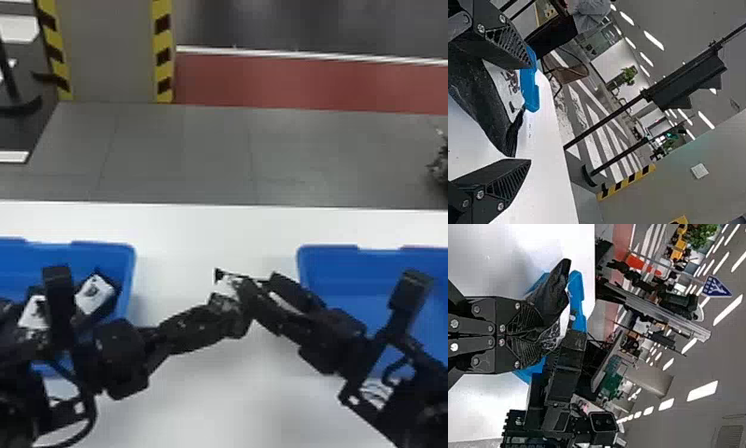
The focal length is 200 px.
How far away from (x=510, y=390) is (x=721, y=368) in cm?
427.2

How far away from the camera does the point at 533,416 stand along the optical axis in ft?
0.847

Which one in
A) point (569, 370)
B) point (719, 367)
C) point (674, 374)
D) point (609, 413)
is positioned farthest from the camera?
point (674, 374)

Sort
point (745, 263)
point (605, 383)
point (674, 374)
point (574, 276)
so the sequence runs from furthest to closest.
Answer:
1. point (674, 374)
2. point (745, 263)
3. point (605, 383)
4. point (574, 276)

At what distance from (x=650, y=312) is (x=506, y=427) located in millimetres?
1798

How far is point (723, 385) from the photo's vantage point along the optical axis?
3.416 meters

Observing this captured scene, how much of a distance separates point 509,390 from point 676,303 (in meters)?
1.612

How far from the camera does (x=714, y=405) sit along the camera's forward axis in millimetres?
3390

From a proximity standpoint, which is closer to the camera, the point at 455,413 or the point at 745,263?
the point at 455,413

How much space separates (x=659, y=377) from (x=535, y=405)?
7122mm

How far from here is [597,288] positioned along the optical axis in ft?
6.727

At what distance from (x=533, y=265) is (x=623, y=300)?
1.671 meters

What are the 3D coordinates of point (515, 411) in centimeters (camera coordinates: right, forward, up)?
(-12.6, 31.7, -11.7)

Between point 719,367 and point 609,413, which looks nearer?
point 609,413

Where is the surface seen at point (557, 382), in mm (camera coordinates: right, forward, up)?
(-46, 239, -54)

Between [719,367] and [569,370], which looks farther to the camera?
[719,367]

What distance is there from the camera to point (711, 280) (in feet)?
11.389

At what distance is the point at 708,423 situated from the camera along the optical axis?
10.834ft

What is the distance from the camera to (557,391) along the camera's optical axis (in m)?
0.246

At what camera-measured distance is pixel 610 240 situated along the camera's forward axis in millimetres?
2733

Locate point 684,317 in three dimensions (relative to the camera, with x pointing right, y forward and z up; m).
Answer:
(0.825, 1.870, 0.172)

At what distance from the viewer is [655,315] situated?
1.924 meters

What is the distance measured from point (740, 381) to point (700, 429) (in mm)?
1080
